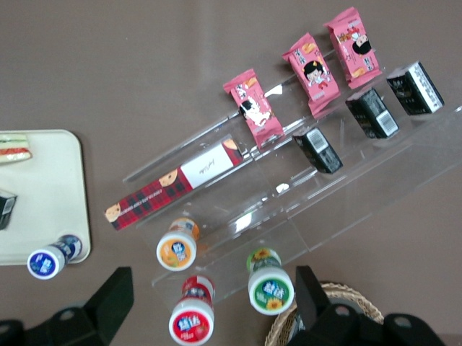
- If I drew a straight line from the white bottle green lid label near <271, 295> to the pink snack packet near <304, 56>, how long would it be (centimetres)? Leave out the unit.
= 36.4
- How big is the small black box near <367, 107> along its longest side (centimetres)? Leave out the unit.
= 7.4
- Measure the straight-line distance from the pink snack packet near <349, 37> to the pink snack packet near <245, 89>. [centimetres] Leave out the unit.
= 18.7
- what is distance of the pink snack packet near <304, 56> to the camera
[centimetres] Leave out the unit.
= 45.1
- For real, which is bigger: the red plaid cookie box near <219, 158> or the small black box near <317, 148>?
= red plaid cookie box
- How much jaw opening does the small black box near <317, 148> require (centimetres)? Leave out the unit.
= 4.1
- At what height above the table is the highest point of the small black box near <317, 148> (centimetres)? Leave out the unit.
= 14.5
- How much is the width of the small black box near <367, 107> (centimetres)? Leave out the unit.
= 4.5
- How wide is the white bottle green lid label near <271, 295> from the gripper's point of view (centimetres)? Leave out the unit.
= 4.3
